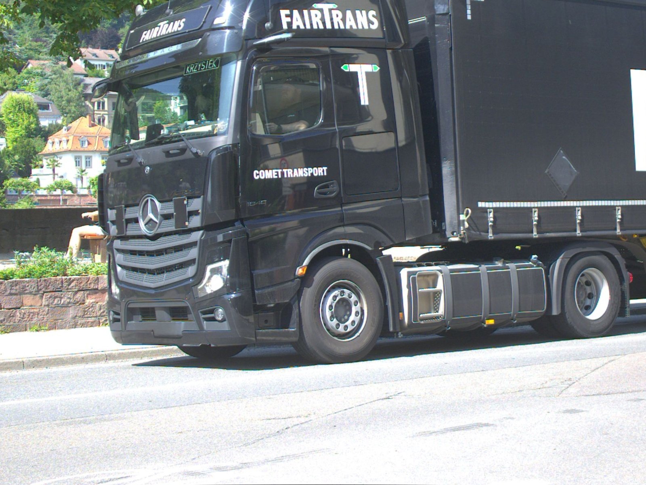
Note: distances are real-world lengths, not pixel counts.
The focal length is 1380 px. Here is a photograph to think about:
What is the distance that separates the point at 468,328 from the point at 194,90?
387cm

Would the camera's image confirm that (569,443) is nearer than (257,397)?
Yes

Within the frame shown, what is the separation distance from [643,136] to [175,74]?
18.4 feet

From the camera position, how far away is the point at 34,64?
71.2ft

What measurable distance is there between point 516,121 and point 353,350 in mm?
3323

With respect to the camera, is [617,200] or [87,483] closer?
[87,483]

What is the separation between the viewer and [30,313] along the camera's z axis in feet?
58.7

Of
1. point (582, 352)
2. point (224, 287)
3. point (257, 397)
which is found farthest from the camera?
point (582, 352)

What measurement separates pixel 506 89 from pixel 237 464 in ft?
24.8

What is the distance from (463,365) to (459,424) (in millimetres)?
3380

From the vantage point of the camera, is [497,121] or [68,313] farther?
[68,313]

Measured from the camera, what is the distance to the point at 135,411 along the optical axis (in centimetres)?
1031

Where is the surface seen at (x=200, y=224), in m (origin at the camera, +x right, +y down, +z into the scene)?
(-1.21, -0.18, 13.65)

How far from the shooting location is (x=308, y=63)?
529 inches

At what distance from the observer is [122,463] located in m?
8.34

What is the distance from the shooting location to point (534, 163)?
15.0 meters

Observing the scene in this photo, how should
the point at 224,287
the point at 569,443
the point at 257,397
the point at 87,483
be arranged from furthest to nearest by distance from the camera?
1. the point at 224,287
2. the point at 257,397
3. the point at 569,443
4. the point at 87,483

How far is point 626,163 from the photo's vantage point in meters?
15.8

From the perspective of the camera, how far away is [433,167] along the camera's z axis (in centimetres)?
1426

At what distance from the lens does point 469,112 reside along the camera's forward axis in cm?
1458

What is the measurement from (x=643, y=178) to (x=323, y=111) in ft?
14.5

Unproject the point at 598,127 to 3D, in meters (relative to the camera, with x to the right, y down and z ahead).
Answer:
(3.11, -1.30, 15.69)

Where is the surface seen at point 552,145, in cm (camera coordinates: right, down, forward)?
(252, -106, 1521)
